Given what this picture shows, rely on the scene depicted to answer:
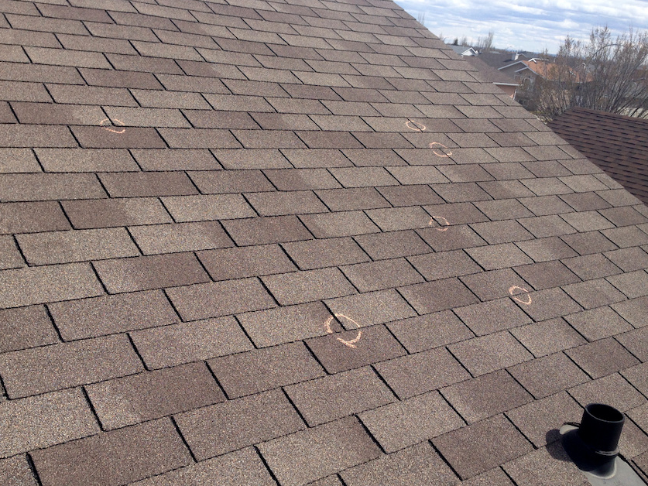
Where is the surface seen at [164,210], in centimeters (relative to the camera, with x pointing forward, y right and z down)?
(372, -96, -20)

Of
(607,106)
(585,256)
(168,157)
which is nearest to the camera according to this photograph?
(168,157)

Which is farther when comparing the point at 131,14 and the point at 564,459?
the point at 131,14

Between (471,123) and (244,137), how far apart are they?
2.71 meters

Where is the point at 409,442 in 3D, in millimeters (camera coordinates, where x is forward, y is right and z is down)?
(2973, 411, 955)

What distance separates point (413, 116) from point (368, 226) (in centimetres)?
209

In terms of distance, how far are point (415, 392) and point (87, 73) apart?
3435 millimetres

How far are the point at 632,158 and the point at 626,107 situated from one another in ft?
82.0

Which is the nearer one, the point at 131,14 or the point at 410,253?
the point at 410,253

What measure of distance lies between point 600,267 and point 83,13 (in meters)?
4.95

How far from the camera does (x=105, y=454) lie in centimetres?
236

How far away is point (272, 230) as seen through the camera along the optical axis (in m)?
3.95

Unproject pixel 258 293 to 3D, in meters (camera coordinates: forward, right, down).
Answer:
(3.44, -0.36, 0.28)

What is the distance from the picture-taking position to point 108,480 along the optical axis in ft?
7.46

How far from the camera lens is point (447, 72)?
7.22m

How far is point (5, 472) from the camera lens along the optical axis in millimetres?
2162

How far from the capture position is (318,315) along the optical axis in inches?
137

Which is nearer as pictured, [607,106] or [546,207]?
[546,207]

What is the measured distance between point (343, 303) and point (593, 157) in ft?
42.7

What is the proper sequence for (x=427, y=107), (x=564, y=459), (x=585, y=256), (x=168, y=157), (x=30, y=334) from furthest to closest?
(x=427, y=107)
(x=585, y=256)
(x=168, y=157)
(x=564, y=459)
(x=30, y=334)

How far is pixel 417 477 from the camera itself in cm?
281

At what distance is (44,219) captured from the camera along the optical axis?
3.30 meters

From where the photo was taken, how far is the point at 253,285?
11.4 ft
